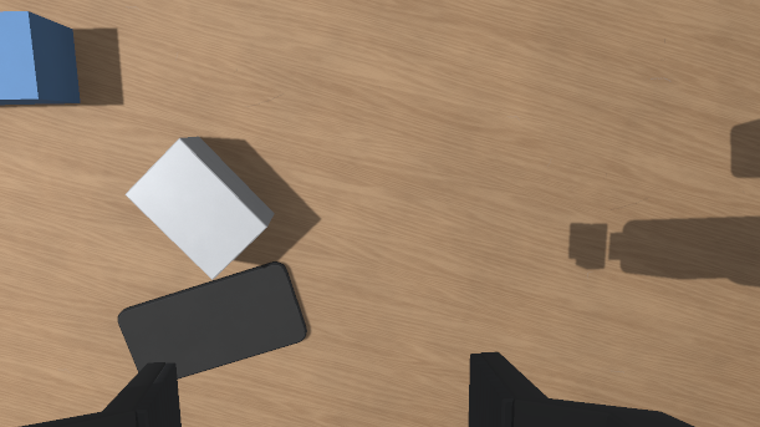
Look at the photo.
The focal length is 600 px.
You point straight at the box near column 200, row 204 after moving 0.08 meters left and 0.01 meters up.
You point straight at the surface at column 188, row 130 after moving 0.10 meters left and 0.06 meters up.
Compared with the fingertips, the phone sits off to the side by 0.08 meters left.
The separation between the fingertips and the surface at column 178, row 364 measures 0.40 meters.
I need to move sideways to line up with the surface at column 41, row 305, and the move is 0.23 meters left.
